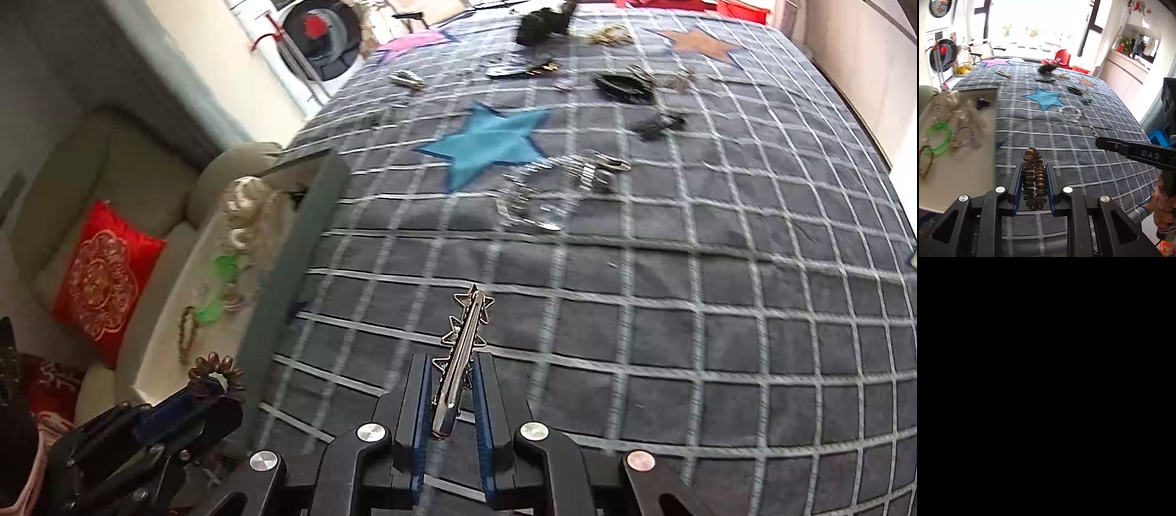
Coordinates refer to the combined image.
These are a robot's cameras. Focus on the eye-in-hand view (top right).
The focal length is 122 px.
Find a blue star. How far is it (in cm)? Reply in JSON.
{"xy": [1044, 98], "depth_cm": 35.5}
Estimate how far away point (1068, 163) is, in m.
0.221
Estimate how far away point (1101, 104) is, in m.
0.407
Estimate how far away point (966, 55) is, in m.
1.474
